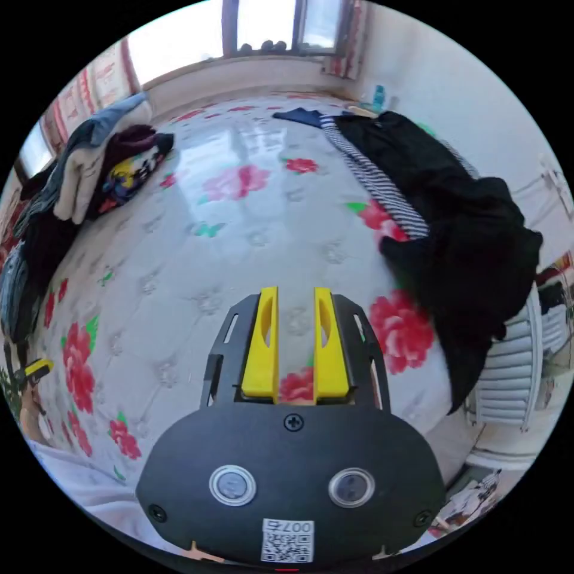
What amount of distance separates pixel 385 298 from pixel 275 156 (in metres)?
0.448

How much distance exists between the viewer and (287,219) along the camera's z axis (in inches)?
11.74

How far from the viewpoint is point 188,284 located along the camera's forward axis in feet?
0.824

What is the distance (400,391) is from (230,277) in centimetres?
33.5

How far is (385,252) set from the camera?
27.5 cm

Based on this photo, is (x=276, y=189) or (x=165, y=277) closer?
(x=165, y=277)

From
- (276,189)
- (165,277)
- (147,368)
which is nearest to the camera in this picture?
(147,368)

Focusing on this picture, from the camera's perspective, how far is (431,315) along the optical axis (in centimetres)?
25.0

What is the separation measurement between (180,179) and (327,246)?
43.9cm

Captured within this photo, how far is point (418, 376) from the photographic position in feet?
0.707

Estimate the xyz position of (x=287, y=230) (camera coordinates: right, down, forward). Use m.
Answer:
(0.003, -0.110, 0.290)

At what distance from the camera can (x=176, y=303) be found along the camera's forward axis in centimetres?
24.0

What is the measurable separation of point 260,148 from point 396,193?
0.406 metres

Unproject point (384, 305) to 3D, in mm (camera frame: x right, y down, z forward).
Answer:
(163, 23, 252)

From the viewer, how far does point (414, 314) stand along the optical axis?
25.0cm

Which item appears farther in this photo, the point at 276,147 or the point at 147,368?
the point at 276,147

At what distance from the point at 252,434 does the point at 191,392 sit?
0.227 metres

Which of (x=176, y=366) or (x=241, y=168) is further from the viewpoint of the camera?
(x=241, y=168)

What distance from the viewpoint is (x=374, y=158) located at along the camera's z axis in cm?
32.9

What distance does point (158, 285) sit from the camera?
249 mm

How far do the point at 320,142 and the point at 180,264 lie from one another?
0.572 m

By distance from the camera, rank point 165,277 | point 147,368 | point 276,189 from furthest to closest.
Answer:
point 276,189 → point 165,277 → point 147,368

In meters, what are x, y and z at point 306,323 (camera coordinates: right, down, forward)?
(0.029, 0.044, 0.239)
